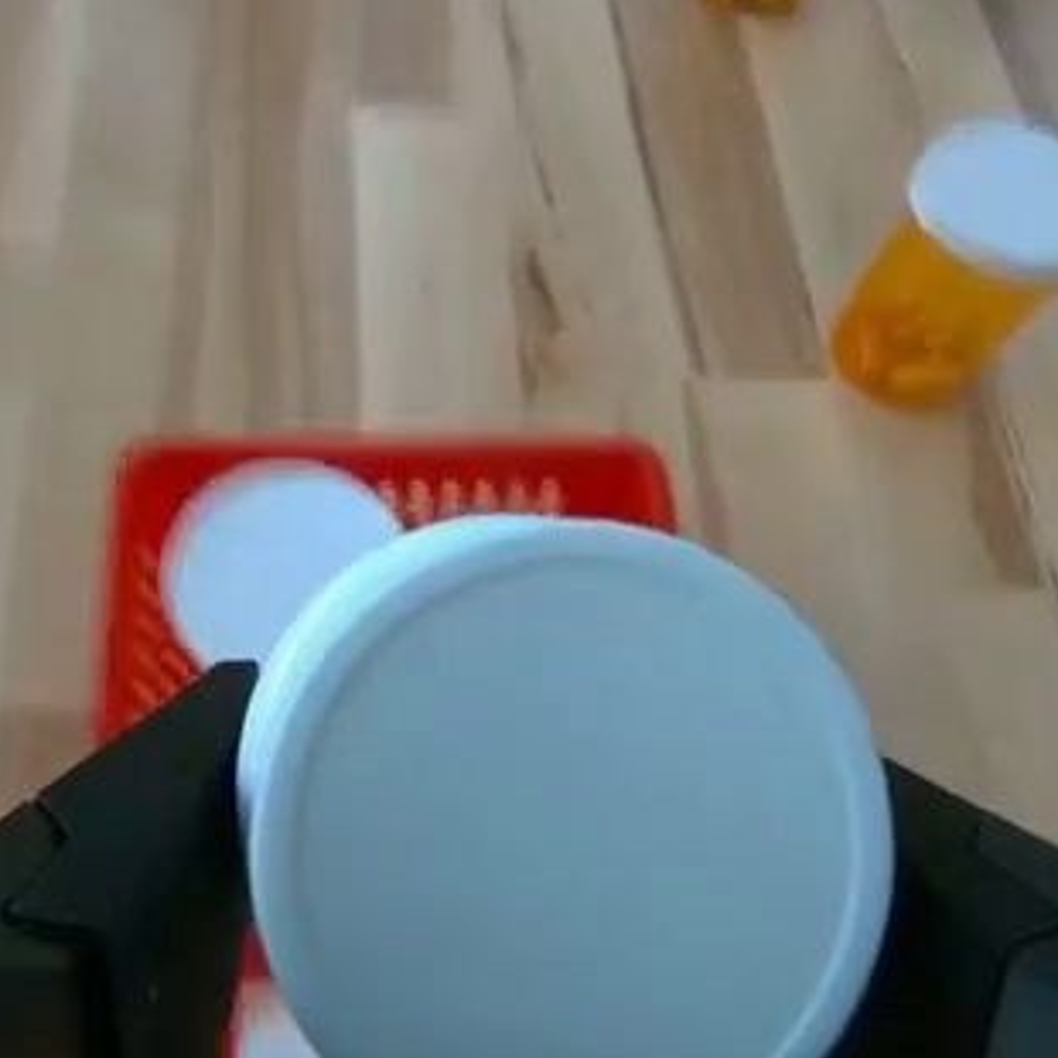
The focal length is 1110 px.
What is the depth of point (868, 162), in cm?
35.3
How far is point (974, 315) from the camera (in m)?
0.271
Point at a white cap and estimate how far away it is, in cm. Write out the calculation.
Location: (564, 783)
Opposite edges: (247, 829), (889, 829)
Size in pixels = 889 − 247 = 642 px
Actual size ≈ 3.8 cm
Distance from the camera = focal length × actual size / size in pixels = 1110 × 3.8 / 642 = 6.6 cm
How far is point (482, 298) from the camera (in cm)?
31.8
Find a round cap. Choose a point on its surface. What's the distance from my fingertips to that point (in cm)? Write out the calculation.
Where the fingertips would meet: at (488, 730), depth ≈ 11.0 cm
Round cap: at (284, 520), depth ≈ 20.7 cm
Forward = object depth − fingertip depth = 20.7 − 11.0 = 9.7 cm
Right of the fingertips ≈ -2.9 cm
Down from the fingertips ≈ -2.2 cm
Total distance = √(forward² + right² + down²) = √(9.7² + (-2.9)² + (-2.2)²) = 10.4 cm
